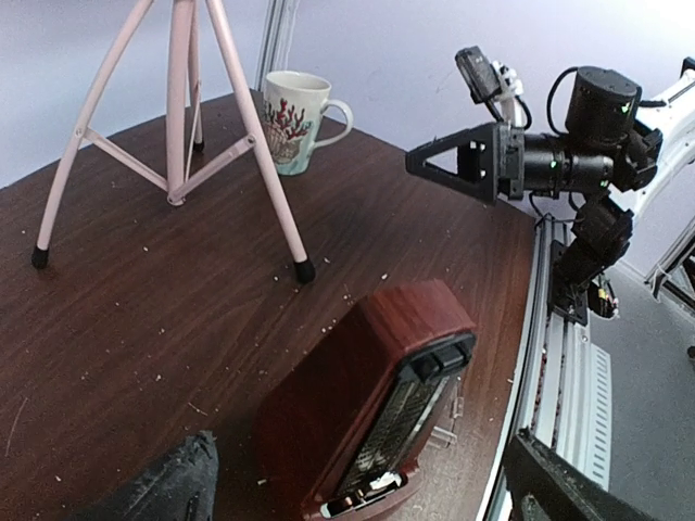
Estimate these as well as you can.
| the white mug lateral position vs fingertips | left: 9 cm |
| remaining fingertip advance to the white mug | 42 cm |
